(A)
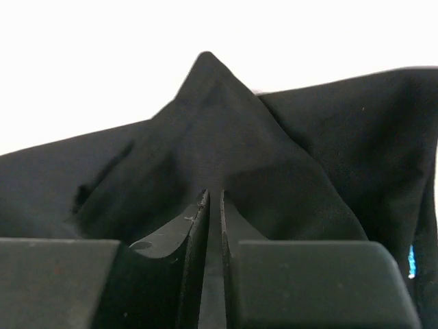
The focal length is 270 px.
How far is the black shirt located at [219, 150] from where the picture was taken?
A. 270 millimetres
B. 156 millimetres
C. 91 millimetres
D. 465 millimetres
B

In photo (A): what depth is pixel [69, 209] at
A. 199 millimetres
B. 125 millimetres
A

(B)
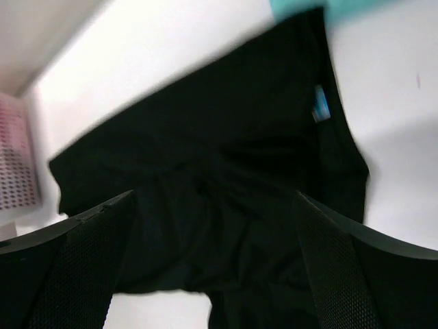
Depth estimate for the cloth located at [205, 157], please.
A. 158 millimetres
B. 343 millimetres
B

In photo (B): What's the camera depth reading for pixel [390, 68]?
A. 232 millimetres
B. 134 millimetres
A

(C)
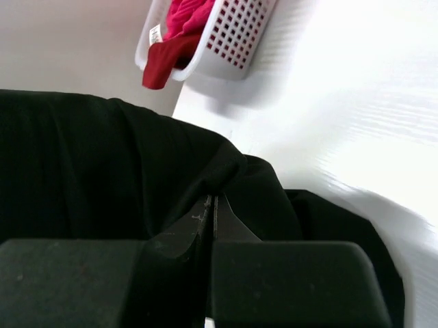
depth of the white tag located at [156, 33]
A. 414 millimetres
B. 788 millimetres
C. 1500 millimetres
A

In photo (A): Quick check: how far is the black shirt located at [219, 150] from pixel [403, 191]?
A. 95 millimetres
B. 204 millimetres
A

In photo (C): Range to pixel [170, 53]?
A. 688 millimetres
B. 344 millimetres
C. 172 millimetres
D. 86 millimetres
B

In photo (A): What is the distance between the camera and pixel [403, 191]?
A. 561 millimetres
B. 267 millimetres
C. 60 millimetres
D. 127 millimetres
D

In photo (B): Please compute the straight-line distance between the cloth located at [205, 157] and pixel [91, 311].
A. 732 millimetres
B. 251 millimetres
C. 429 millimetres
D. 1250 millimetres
B

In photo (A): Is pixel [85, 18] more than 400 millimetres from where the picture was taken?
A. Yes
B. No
B

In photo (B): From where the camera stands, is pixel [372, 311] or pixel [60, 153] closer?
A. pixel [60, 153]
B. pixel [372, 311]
B

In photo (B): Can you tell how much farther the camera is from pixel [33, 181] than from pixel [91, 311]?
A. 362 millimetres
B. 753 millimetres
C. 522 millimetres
C

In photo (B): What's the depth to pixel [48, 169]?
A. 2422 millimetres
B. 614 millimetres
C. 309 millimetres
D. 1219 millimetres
B

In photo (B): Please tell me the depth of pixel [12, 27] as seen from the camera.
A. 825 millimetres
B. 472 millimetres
B

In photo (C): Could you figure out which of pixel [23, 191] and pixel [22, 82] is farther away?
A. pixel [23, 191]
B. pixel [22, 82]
B

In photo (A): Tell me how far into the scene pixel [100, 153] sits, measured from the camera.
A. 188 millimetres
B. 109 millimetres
A

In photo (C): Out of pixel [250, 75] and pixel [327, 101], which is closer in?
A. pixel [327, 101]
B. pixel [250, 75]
A

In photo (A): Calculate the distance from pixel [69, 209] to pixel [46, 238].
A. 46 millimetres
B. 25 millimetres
A

